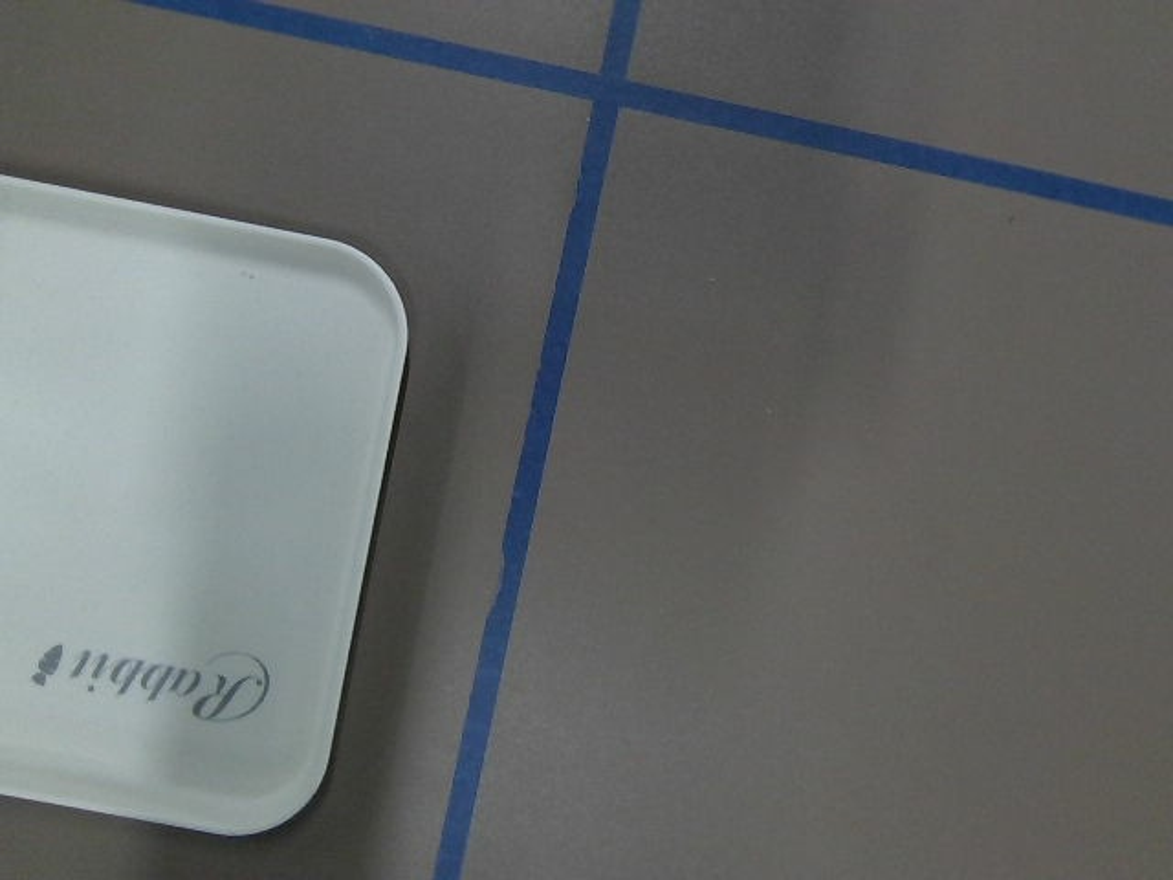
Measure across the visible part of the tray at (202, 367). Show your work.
Real size ≈ 22.6 cm
Edges: (103, 810), (211, 219)
Size in the image = √((211 − 103)² + (810 − 219)²) = 601 px
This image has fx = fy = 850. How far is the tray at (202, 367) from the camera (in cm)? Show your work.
Depth = focal length × real size ÷ size in the image = 850 × 22.6 ÷ 601 = 32.0 cm
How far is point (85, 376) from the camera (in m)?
0.318
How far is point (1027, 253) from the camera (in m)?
0.329
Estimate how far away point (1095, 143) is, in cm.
32.9
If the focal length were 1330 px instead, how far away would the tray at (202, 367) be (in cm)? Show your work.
Depth = focal length × real size ÷ size in the image = 1330 × 22.6 ÷ 601 = 50.0 cm
